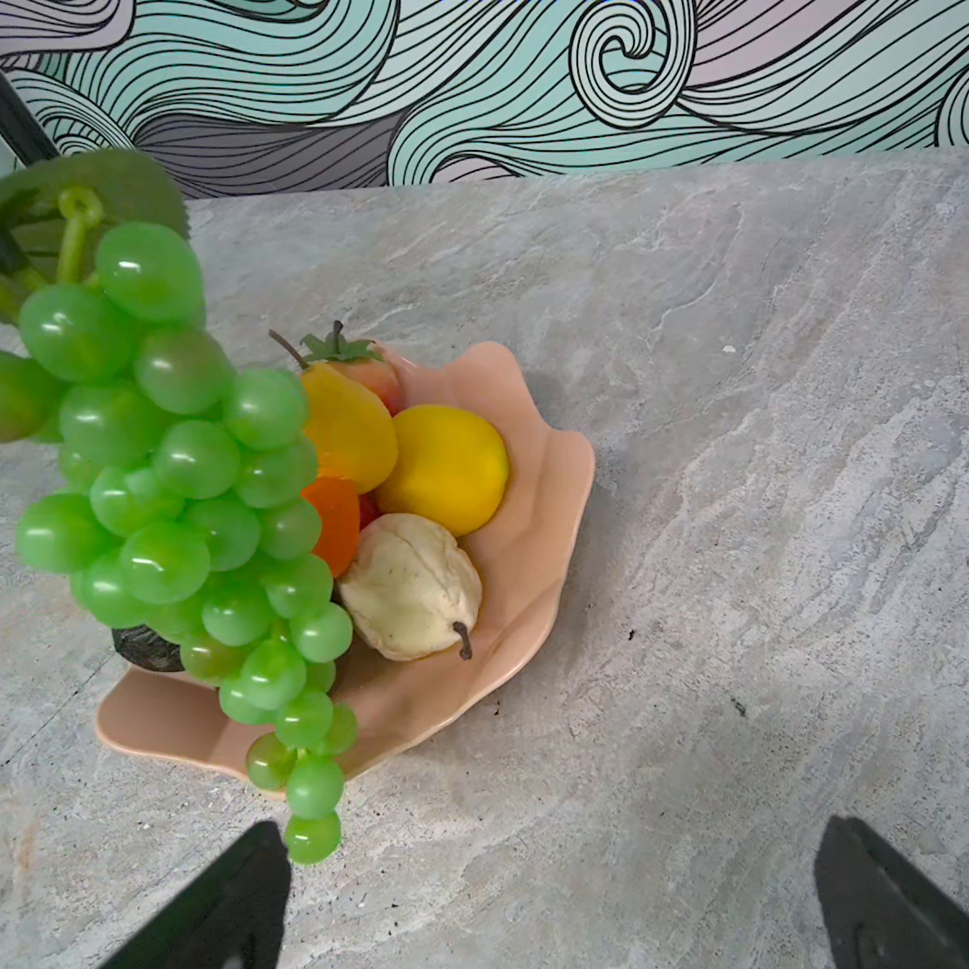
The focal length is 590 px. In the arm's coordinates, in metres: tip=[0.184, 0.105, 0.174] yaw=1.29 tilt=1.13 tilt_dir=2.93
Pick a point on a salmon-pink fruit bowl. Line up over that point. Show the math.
Salmon-pink fruit bowl: at (534, 542)
Going straight down, the gripper lands at: (613, 937)
Error right in the picture: about -0.026 m
Error up in the picture: about 0.156 m
Picture right, in the arm's axes = (cos(yaw), sin(yaw)) = (cos(1.29), sin(1.29)) = (0.277, 0.961)
Picture up, in the arm's axes = (-sin(yaw), cos(yaw)) = (-0.961, 0.277)
Move = error right * picture right + error up * picture up = -0.026 * (0.277, 0.961) + 0.156 * (-0.961, 0.277) = (-0.157, 0.018) m
Target = tip + move = (0.184, 0.105) + (-0.157, 0.018) = (0.027, 0.123) m
Length of the move = sqrt((-0.157)^2 + 0.018^2) = 0.158 m
Lined up already (within 0.02 m)? 0.158 >= 0.02, so no
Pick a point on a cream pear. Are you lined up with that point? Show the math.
Cream pear: at (412, 586)
Going straight down, the gripper lands at: (613, 937)
Error right in the picture: about -0.074 m
Error up in the picture: about 0.115 m
Picture right, in the arm's axes = (cos(yaw), sin(yaw)) = (cos(1.29), sin(1.29)) = (0.277, 0.961)
Picture up, in the arm's axes = (-sin(yaw), cos(yaw)) = (-0.961, 0.277)
Move = error right * picture right + error up * picture up = -0.074 * (0.277, 0.961) + 0.115 * (-0.961, 0.277) = (-0.131, -0.039) m
Target = tip + move = (0.184, 0.105) + (-0.131, -0.039) = (0.053, 0.066) m
Length of the move = sqrt((-0.131)^2 + (-0.039)^2) = 0.137 m
Lined up (within 0.02 m)? 0.137 >= 0.02, so no
